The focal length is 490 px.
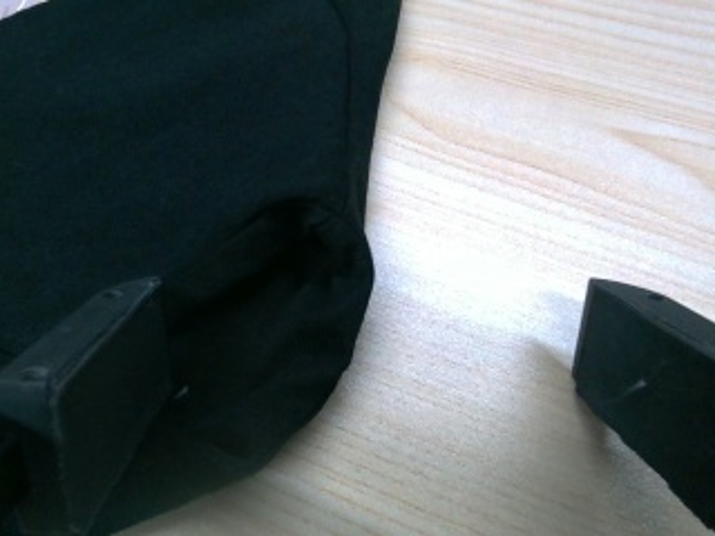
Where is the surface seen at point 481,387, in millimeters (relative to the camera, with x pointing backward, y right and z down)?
(-103, 26, 25)

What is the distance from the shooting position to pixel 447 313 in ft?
0.362

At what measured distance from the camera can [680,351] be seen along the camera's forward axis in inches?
2.71

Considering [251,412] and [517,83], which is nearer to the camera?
[251,412]

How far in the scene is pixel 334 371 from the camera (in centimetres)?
8.8

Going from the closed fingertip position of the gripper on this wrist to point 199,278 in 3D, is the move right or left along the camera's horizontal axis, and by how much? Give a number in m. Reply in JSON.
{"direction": "left", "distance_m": 0.032}

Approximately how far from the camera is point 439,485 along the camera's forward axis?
94 mm

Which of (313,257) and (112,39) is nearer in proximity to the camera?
(313,257)

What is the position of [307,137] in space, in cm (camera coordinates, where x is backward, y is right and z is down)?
(-11.2, -1.2, -3.0)

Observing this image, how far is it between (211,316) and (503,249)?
0.228ft

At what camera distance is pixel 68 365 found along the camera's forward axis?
2.24 inches

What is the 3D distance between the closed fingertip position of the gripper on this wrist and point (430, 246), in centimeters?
2.0

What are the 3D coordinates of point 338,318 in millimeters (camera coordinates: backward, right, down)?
(-88, -4, 9)

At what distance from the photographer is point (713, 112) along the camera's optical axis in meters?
0.142

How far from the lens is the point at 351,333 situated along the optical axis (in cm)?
9.0

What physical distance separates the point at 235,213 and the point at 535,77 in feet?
0.335

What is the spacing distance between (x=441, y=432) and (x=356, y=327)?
0.029 meters

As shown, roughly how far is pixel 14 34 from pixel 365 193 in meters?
0.116

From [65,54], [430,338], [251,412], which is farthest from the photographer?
[65,54]

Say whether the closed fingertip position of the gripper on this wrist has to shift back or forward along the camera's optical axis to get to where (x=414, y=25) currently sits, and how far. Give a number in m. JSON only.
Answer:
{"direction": "forward", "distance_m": 0.044}

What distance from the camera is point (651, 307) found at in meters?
0.077

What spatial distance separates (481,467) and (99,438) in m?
0.069

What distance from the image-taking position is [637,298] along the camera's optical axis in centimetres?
7.9

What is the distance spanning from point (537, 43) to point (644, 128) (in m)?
0.042

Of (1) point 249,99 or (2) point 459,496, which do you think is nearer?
(2) point 459,496

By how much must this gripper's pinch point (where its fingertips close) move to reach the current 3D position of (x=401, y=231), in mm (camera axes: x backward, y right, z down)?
(-7, 9, -15)

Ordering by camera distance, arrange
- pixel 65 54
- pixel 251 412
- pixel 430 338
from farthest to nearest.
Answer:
pixel 65 54 > pixel 430 338 > pixel 251 412
